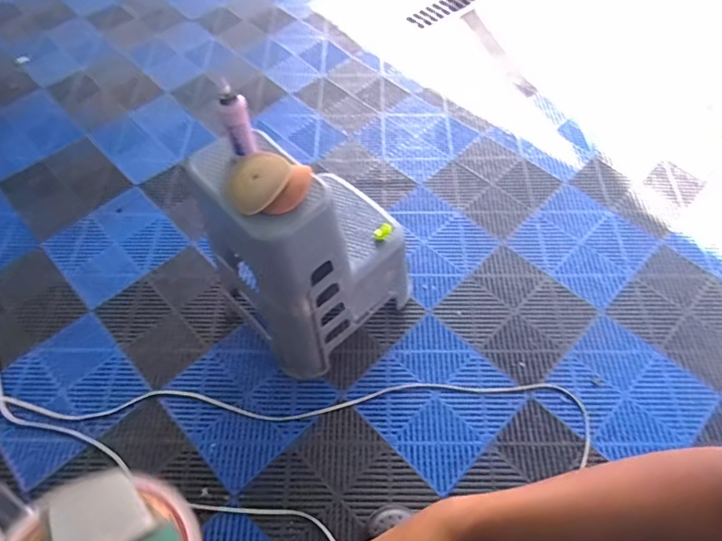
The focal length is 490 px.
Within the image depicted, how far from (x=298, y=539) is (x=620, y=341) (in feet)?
3.658

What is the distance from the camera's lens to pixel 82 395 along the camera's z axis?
4.767ft

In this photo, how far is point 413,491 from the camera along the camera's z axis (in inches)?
51.57

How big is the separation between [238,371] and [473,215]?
3.253ft

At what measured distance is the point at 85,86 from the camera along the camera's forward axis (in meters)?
2.225

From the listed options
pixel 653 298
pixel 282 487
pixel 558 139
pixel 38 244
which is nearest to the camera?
pixel 282 487

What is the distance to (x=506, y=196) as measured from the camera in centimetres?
185.5

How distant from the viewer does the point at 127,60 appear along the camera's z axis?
2210 mm

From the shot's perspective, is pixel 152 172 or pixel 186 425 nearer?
pixel 186 425

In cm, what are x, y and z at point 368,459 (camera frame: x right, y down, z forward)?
(2.1, 52.4, 135.7)

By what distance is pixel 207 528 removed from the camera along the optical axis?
1259mm

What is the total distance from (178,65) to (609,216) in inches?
76.18

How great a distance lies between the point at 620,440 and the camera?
1.369 metres

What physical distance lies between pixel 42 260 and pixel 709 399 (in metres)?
2.211

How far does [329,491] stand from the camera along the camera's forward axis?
1315mm

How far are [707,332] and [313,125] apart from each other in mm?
1623

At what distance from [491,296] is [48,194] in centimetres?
180.9

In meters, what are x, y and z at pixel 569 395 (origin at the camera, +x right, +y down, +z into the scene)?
(0.613, 0.366, 1.439)

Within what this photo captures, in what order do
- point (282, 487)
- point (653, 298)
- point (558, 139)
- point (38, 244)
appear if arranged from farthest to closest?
point (558, 139)
point (38, 244)
point (653, 298)
point (282, 487)

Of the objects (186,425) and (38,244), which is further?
(38,244)

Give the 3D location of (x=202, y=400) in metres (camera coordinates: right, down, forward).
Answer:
(-0.469, 0.385, 1.450)

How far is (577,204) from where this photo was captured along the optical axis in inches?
70.18
